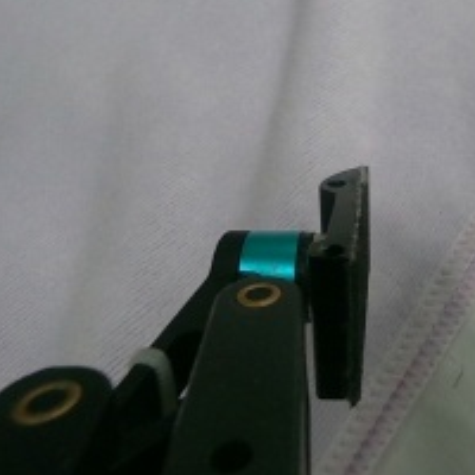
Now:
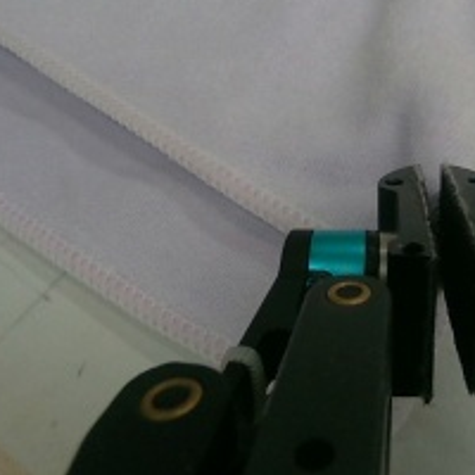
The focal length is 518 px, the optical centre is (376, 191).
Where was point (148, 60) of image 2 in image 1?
[86, 154]
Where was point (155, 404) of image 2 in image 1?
on the gripper
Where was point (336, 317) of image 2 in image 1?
on the gripper
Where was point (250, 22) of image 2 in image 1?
[190, 114]
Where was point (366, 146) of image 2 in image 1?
hidden
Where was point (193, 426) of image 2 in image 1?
on the gripper
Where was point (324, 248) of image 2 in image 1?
on the gripper
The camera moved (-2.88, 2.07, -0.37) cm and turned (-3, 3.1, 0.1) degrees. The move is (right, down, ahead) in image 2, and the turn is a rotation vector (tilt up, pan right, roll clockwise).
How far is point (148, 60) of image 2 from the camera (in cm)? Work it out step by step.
Same point in image 1: (86, 154)
Lens distortion: small
Corrected for the turn = (86, 154) rotated by (3, -3.1, -0.1) degrees = (46, 125)
Disparity in x = 46 - 148 = -102 px
Pixels from centre = 46 - 376 = -330 px
Depth = (focal length × move right - pixels from centre × move ahead) / disparity = (518 × (-2.88) - (-330) × (-0.37)) / (-102) = (-1491.84 - 122.1) / (-102) = -1613.94 / (-102) = 15.8 cm
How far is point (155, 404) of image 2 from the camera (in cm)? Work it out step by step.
Same point in image 1: it moves with the camera, so can't triangulate
Depth ≈ 5.4 cm
